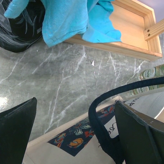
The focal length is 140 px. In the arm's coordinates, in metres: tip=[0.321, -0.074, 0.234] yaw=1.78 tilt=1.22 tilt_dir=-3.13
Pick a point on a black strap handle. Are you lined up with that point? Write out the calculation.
Black strap handle: at (92, 117)
Spot straight below the gripper: (33, 115)
Error right in the picture ≈ 0.067 m
Error up in the picture ≈ -0.009 m
Picture right, in the arm's axes = (cos(yaw), sin(yaw)) = (cos(1.78), sin(1.78)) = (-0.208, 0.978)
Picture up, in the arm's axes = (-sin(yaw), cos(yaw)) = (-0.978, -0.208)
Move = error right · picture right + error up · picture up = 0.067 · (-0.208, 0.978) + (-0.009) · (-0.978, -0.208) = (-0.005, 0.067) m
Target = tip + move = (0.321, -0.074) + (-0.005, 0.067) = (0.316, -0.007) m
Distance to move = √((-0.005)² + 0.067²) = 0.067 m
Lined up (within 0.02 m)? 0.067 ≥ 0.02, so no
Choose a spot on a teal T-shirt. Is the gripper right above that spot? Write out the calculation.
Teal T-shirt: at (70, 18)
Spot straight below the gripper: (33, 115)
Error right in the picture ≈ -0.004 m
Error up in the picture ≈ 0.119 m
Picture right, in the arm's axes = (cos(yaw), sin(yaw)) = (cos(1.78), sin(1.78)) = (-0.208, 0.978)
Picture up, in the arm's axes = (-sin(yaw), cos(yaw)) = (-0.978, -0.208)
Move = error right · picture right + error up · picture up = -0.004 · (-0.208, 0.978) + 0.119 · (-0.978, -0.208) = (-0.116, -0.029) m
Target = tip + move = (0.321, -0.074) + (-0.116, -0.029) = (0.205, -0.103) m
Distance to move = √((-0.116)² + (-0.029)²) = 0.120 m
Lined up (within 0.02 m)? 0.120 ≥ 0.02, so no
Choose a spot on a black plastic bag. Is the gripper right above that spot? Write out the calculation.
Black plastic bag: at (14, 28)
Spot straight below the gripper: (33, 115)
Error right in the picture ≈ -0.071 m
Error up in the picture ≈ 0.122 m
Picture right, in the arm's axes = (cos(yaw), sin(yaw)) = (cos(1.78), sin(1.78)) = (-0.208, 0.978)
Picture up, in the arm's axes = (-sin(yaw), cos(yaw)) = (-0.978, -0.208)
Move = error right · picture right + error up · picture up = -0.071 · (-0.208, 0.978) + 0.122 · (-0.978, -0.208) = (-0.105, -0.095) m
Target = tip + move = (0.321, -0.074) + (-0.105, -0.095) = (0.216, -0.169) m
Distance to move = √((-0.105)² + (-0.095)²) = 0.142 m
Lined up (within 0.02 m)? 0.142 ≥ 0.02, so no
